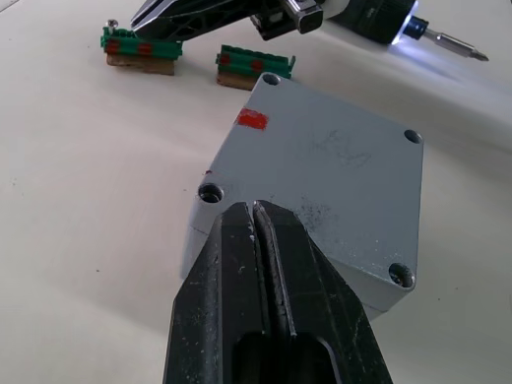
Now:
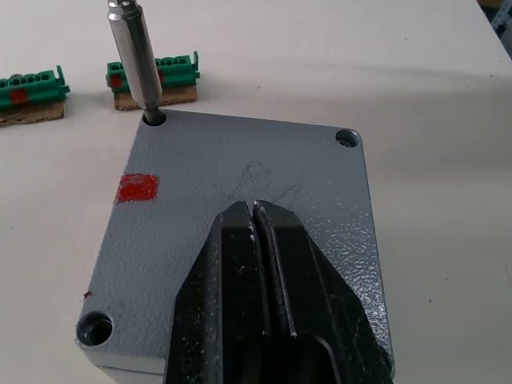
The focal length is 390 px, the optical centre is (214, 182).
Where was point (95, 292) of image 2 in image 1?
[214, 172]
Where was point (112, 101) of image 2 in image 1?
[216, 75]
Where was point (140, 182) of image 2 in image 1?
[254, 116]
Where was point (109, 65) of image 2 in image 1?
[223, 46]
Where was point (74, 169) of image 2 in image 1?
[174, 116]
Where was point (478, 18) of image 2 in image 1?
out of view
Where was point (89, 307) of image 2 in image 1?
[208, 180]
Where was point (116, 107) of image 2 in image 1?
[218, 81]
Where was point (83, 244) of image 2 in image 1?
[170, 171]
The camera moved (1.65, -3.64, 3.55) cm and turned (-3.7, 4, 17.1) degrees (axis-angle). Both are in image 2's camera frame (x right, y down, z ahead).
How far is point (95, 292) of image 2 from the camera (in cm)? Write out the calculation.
Same point in image 1: (214, 172)
Lens distortion: small
Without the rotation = (214, 172) rotated by (3.7, -4, -17.1) degrees = (180, 152)
Parallax in y = 152 − 292 = -140 px
Pixels from centre = 152 − 182 = -30 px
Depth = (focal length × move down − pixels from centre × move ahead) / parallax = (390 × (-3.64) − (-30) × 3.55) / (-140) = (-1419.6 − (-106.5)) / (-140) = -1313.1 / (-140) = 9.4 cm
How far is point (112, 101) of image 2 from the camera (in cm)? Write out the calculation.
Same point in image 1: (216, 75)
Lens distortion: small
Without the rotation = (216, 75) rotated by (3.7, -4, -17.1) degrees = (153, 56)
Parallax in y = 56 − 101 = -45 px
Pixels from centre = 56 − 182 = -126 px
Depth = (focal length × move down − pixels from centre × move ahead) / parallax = (390 × (-3.64) − (-126) × 3.55) / (-45) = (-1419.6 − (-447.3)) / (-45) = -972.3 / (-45) = 21.6 cm
